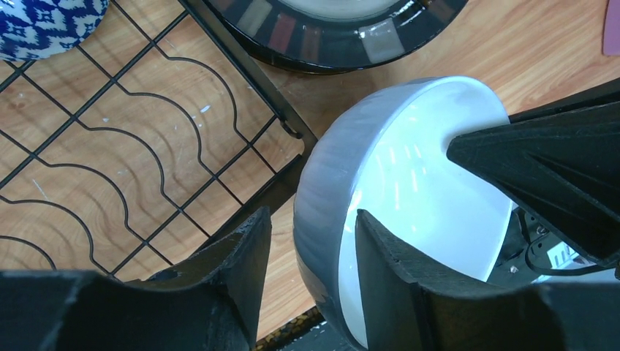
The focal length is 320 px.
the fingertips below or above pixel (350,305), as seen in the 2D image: above
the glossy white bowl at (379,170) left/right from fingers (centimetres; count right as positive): +3.5
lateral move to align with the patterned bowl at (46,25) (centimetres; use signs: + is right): -14.3
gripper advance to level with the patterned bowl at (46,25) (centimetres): 8.7
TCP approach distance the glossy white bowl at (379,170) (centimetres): 2.8
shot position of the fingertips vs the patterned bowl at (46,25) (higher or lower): lower
